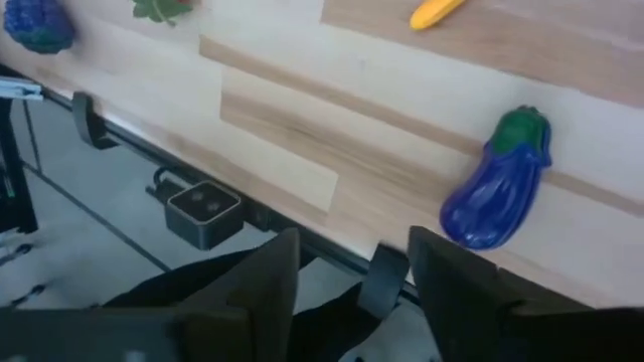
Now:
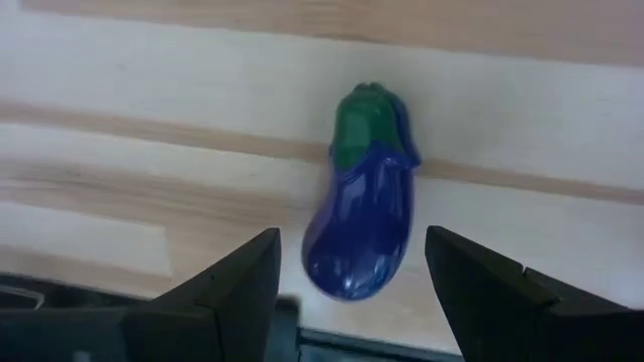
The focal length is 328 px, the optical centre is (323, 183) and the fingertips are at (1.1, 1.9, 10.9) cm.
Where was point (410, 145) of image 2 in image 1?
[546, 152]
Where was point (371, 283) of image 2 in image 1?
[484, 243]
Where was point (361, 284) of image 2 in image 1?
[478, 239]
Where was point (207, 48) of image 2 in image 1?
[421, 64]
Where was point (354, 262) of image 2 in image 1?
[478, 226]
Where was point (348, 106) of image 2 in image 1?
[510, 117]
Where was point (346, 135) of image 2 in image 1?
[503, 135]
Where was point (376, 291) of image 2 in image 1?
[485, 249]
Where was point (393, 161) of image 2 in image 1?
[534, 159]
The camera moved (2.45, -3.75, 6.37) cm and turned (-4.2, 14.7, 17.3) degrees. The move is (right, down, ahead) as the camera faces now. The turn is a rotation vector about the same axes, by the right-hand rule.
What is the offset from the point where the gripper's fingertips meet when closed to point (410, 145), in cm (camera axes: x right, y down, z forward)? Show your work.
Same point in image 1: (546, 152)
Lens distortion: small
Corrected for the turn = (546, 152) rotated by (4.2, -14.7, -17.3) degrees = (423, 86)
Shift in y = 86 - 145 = -59 px
Pixels from centre = 86 - 183 = -97 px
Depth = (focal length × move down - pixels from centre × move ahead) / shift = (328 × (-3.75) - (-97) × 6.37) / (-59) = (-1230 - (-617.89)) / (-59) = -612.11 / (-59) = 10.4 cm
Right of the camera = (x - centre x) × depth / focal length = (410 - 323) × 10.4 / 328 = 2.8 cm
Down from the camera = (y - centre y) × depth / focal length = (145 - 183) × 10.4 / 328 = -1.2 cm
From the fingertips = (right, down, depth) - fingertips = (2.8, -1.2, 10.4) - (1.1, 1.9, 10.9) = (1.7, -3.1, -0.5) cm
If I closed now, would that point be between the fingertips? no
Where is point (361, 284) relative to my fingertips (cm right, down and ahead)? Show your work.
Same point in image 1: (478, 239)
Lens distortion: small
Corrected for the turn = (478, 239) rotated by (4.2, -14.7, -17.3) degrees = (390, 179)
Shift in y = 179 - 284 = -105 px
Pixels from centre = 179 - 183 = -4 px
Depth = (focal length × move down - pixels from centre × move ahead) / shift = (328 × (-3.75) - (-4) × 6.37) / (-105) = (-1230 - (-25.48)) / (-105) = -1204.52 / (-105) = 11.5 cm
Right of the camera = (x - centre x) × depth / focal length = (361 - 323) × 11.5 / 328 = 1.3 cm
Down from the camera = (y - centre y) × depth / focal length = (284 - 183) × 11.5 / 328 = 3.5 cm
From the fingertips = (right, down, depth) - fingertips = (1.3, 3.5, 11.5) - (1.1, 1.9, 10.9) = (0.2, 1.6, 0.6) cm
If I closed now, would that point be between the fingertips? maybe
